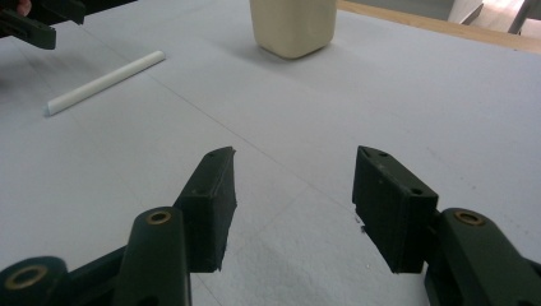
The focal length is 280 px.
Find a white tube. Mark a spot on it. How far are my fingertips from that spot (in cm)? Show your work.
Where the fingertips would meet: pixel (291, 168), depth ≈ 11.2 cm
White tube: pixel (102, 83), depth ≈ 30.2 cm
Forward = object depth - fingertip depth = 30.2 - 11.2 = 19.0 cm
Right of the fingertips ≈ -19.2 cm
Down from the fingertips ≈ -8.2 cm
Total distance = sqrt(forward^2 + right^2 + down^2) = sqrt(19.0^2 + (-19.2)^2 + (-8.2)^2) = 28.2 cm
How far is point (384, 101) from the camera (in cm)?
25.5
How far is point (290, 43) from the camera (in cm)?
30.4
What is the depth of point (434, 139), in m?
0.217
